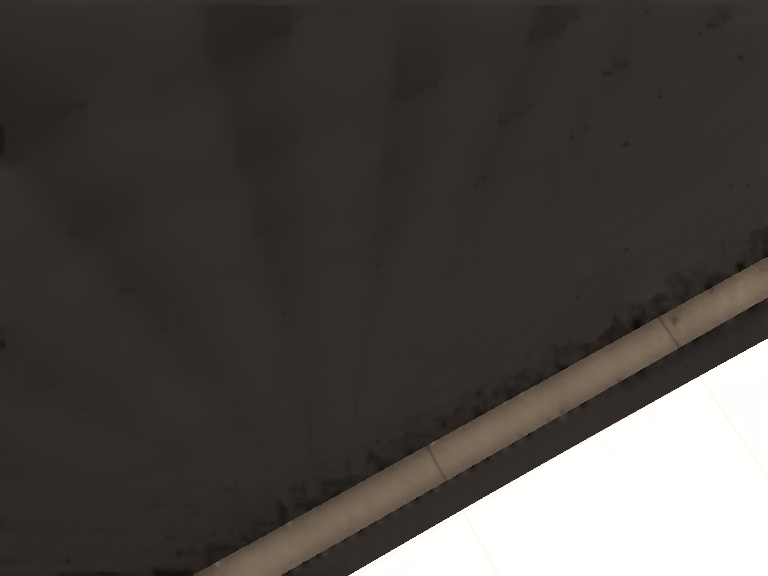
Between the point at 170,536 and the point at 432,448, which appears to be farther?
the point at 432,448

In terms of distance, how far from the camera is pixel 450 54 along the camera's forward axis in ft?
0.532

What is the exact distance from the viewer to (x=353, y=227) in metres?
0.224

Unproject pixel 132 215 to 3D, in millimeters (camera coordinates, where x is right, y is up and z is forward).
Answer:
(-54, 15, 155)

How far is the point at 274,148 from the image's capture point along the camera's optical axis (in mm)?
160

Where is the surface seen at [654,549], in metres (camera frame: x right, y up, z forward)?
(0.541, -0.523, 1.452)

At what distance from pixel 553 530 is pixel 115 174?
1460 millimetres

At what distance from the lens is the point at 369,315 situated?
0.329 metres

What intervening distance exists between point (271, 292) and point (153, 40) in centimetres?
13.2

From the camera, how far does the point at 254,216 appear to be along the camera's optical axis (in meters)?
0.184

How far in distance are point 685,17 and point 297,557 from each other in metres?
1.359

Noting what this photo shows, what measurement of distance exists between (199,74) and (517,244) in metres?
0.246

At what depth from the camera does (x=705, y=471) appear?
151.1 centimetres

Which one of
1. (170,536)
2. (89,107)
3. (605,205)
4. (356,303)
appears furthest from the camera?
(170,536)

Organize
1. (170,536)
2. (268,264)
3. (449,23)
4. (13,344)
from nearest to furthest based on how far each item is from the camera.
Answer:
(449,23)
(13,344)
(268,264)
(170,536)

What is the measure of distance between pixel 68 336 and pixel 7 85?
0.323ft

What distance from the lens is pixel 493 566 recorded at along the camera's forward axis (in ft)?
4.664

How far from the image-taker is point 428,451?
4.880ft

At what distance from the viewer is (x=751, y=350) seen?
5.274 feet

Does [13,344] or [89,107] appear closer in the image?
[89,107]

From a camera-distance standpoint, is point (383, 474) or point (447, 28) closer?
point (447, 28)

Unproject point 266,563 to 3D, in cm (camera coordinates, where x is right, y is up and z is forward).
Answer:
(-22.6, -52.9, 139.6)

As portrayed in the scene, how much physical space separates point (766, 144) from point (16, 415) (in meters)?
0.434
